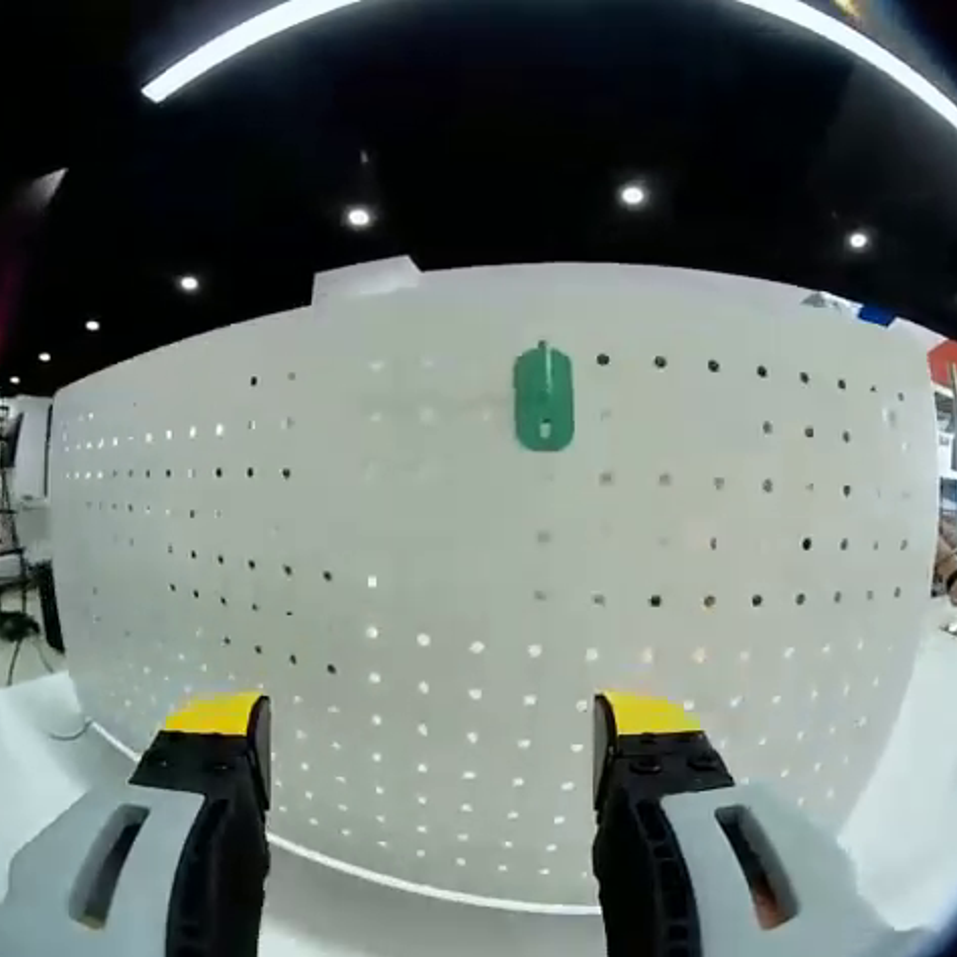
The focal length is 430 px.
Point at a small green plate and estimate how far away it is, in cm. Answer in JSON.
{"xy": [541, 397], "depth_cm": 17.5}
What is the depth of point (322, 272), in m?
2.832
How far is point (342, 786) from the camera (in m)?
0.214
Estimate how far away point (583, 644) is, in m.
0.173
